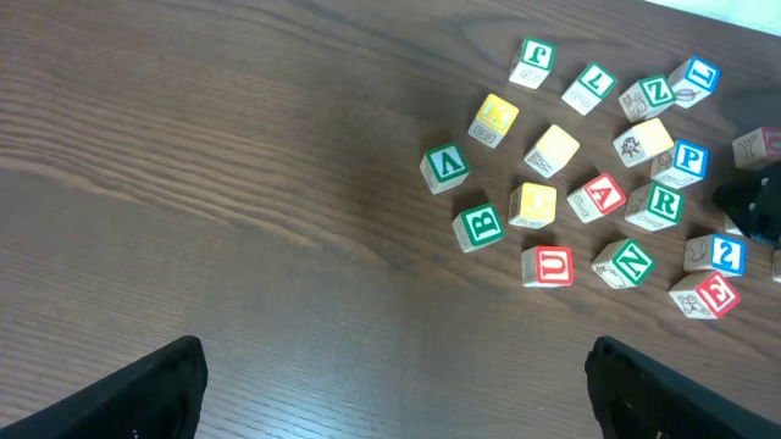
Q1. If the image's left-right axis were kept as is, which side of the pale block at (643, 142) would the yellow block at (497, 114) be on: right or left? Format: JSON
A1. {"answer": "left"}

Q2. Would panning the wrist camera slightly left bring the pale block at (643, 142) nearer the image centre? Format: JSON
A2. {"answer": "no"}

